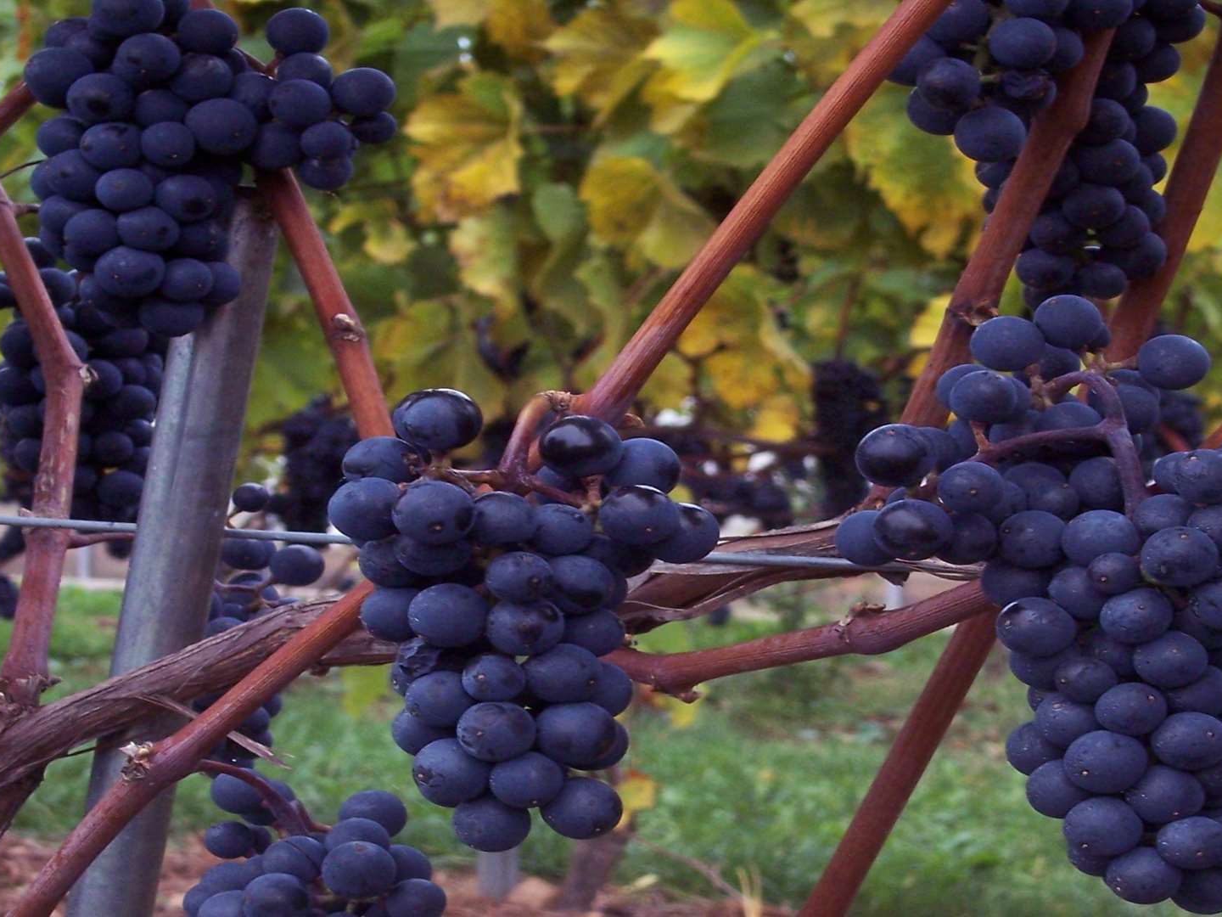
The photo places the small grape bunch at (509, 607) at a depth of 53.9cm.
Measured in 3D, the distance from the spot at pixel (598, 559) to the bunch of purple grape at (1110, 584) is 12.2cm.
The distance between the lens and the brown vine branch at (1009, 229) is 61.5cm.
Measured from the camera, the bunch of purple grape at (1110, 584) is 54.0cm away.
